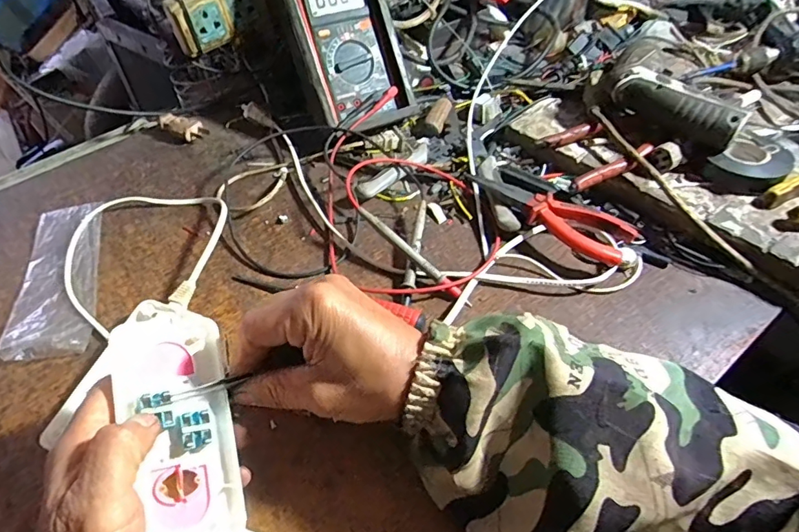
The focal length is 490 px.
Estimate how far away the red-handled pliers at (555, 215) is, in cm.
44.9
